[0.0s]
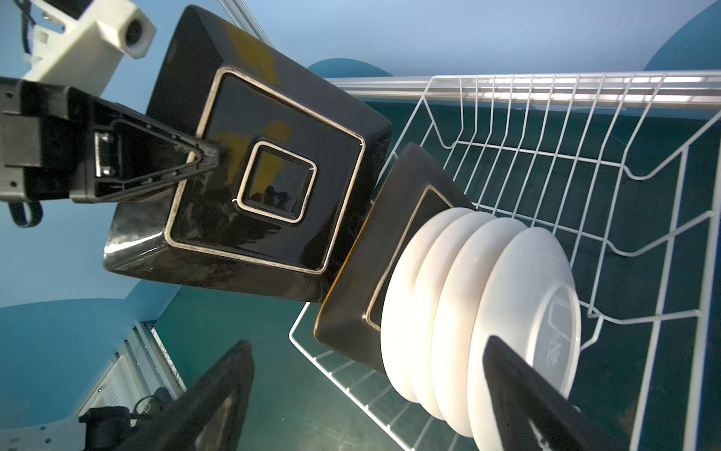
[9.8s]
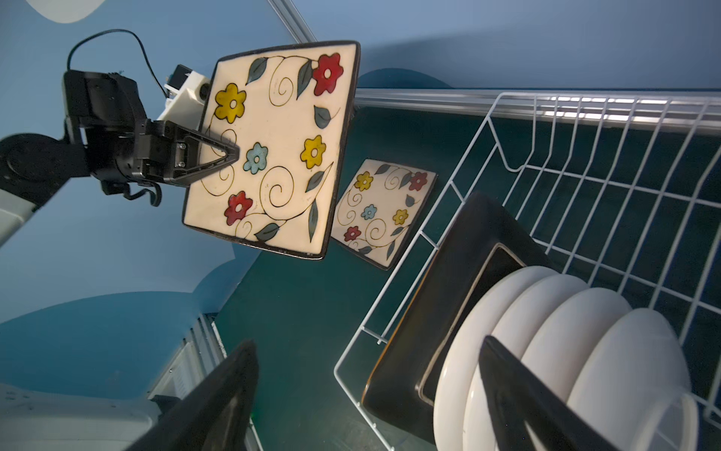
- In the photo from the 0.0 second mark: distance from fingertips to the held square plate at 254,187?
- 17.7 centimetres.
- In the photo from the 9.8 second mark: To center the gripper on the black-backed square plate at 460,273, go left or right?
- Right.
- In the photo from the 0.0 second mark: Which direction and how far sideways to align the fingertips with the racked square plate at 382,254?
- Right: 2.1 centimetres.
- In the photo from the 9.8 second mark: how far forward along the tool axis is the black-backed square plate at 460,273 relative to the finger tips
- 10.4 centimetres.
